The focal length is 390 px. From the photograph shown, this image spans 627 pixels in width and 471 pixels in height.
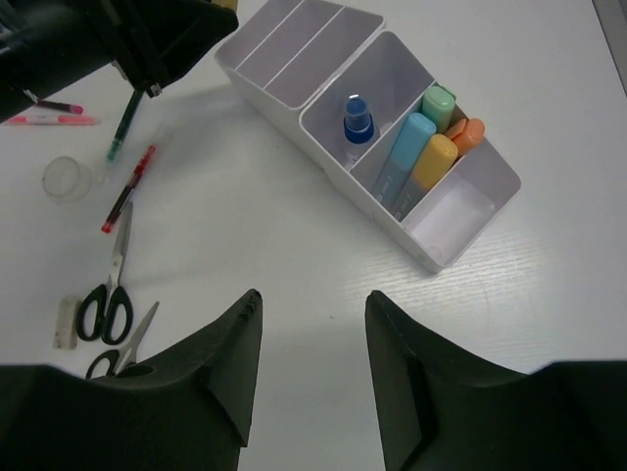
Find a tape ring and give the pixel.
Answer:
(64, 179)

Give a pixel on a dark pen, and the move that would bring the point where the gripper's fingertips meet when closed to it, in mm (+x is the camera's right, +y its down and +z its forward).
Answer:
(124,118), offset (-225, -164, 300)

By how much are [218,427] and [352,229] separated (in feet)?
1.028

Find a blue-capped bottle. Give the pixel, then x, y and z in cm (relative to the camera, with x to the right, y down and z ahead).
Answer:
(358, 119), at (2.8, -8.3, 26.9)

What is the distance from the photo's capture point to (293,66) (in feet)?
1.006

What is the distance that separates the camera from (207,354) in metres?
0.084

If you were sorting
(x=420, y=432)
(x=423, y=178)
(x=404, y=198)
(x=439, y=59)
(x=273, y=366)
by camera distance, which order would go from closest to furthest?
(x=420, y=432) → (x=423, y=178) → (x=404, y=198) → (x=273, y=366) → (x=439, y=59)

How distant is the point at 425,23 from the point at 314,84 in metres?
0.173

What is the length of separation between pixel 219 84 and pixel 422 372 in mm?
442

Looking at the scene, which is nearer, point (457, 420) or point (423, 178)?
point (457, 420)

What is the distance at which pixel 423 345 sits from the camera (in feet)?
0.293

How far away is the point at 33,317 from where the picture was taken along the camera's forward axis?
432 millimetres

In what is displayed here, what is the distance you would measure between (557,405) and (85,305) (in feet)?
1.563

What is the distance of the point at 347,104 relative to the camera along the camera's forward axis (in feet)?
0.871

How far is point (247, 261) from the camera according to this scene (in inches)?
15.67

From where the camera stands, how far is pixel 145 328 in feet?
1.327

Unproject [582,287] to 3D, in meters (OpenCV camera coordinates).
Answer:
(0.233, 0.043, 0.337)

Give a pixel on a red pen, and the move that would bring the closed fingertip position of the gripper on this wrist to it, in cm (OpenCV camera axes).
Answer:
(130, 186), offset (-21.0, -8.1, 28.4)

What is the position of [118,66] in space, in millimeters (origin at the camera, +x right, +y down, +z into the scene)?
(-137, -117, 260)

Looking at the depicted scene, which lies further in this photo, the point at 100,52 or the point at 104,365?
the point at 104,365

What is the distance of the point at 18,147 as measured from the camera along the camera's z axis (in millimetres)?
479
